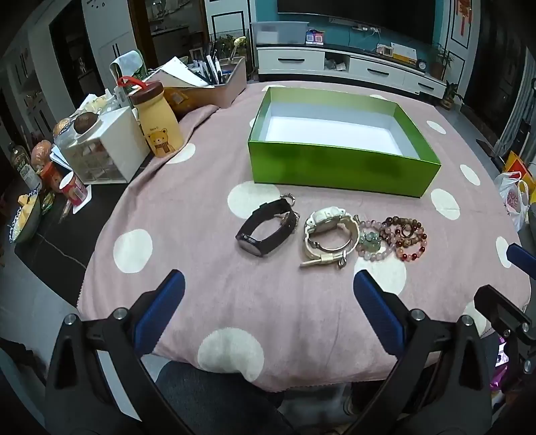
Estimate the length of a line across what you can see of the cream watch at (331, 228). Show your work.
Physical size: about 6.2 cm
Edge pixels: (328, 263), (334, 206)
Size in pixels = sqrt((334 - 328)^2 + (263 - 206)^2) = 57 px
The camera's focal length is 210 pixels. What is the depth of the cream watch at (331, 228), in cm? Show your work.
Depth = focal length * physical size / size in pixels = 210 * 6.2 / 57 = 22.8 cm
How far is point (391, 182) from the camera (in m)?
0.258
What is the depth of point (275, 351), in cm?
16.9
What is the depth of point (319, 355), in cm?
16.3
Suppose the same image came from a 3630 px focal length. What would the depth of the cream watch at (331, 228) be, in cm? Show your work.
Depth = focal length * physical size / size in pixels = 3630 * 6.2 / 57 = 394.8 cm
